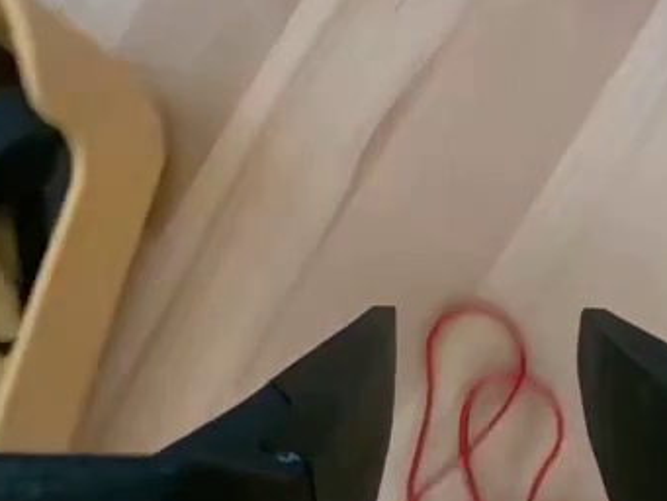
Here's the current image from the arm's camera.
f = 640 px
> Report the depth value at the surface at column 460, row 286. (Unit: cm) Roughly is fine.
18 cm
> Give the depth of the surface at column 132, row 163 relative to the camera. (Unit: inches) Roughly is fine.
7 in
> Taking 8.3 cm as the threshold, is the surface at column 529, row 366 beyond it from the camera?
Yes
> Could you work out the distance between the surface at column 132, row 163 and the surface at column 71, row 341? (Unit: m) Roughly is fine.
0.05 m
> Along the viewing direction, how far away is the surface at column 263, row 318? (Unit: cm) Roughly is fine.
19 cm
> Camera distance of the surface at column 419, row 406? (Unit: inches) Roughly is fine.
7 in
